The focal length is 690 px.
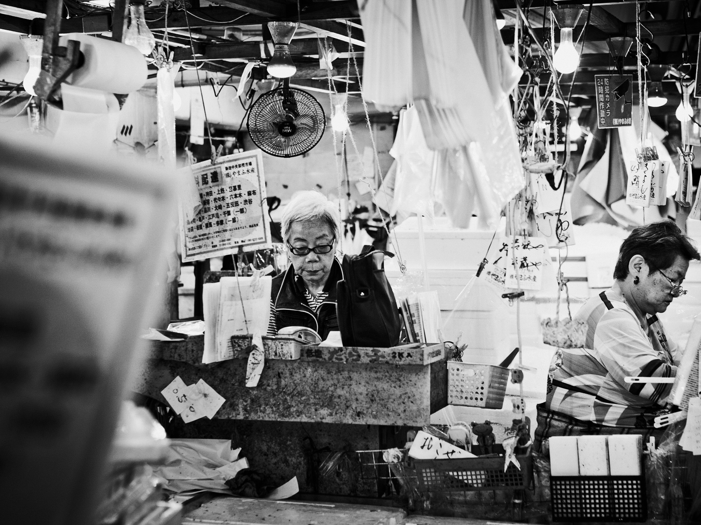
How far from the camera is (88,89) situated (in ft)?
7.40

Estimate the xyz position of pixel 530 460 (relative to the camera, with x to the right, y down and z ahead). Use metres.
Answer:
(0.88, 0.97, 3.35)

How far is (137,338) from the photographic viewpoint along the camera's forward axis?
3.56ft

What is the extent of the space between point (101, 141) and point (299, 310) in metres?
2.67

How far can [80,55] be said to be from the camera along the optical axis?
2.18 metres

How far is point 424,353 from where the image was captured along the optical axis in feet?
11.3

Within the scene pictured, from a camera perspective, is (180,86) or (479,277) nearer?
(479,277)

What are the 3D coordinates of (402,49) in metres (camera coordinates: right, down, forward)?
(0.18, -0.73, 2.35)

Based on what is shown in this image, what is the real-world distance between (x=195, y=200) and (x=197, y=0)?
2.37 meters

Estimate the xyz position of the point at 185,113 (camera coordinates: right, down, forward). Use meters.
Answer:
(-1.96, -1.77, 8.21)

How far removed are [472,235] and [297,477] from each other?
15.3ft

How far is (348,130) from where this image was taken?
4489 mm

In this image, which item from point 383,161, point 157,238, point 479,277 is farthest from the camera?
point 383,161

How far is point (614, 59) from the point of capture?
5536mm

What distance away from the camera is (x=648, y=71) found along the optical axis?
266 inches

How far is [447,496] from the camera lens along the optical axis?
3.44m

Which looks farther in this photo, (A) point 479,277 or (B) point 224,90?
(B) point 224,90

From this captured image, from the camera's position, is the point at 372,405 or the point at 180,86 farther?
the point at 180,86

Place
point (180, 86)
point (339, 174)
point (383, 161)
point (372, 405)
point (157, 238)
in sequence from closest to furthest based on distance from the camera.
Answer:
1. point (157, 238)
2. point (372, 405)
3. point (339, 174)
4. point (180, 86)
5. point (383, 161)

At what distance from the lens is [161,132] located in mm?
3315

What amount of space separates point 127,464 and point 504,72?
2045mm

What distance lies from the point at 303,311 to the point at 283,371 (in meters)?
1.13

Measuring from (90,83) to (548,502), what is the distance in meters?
2.79
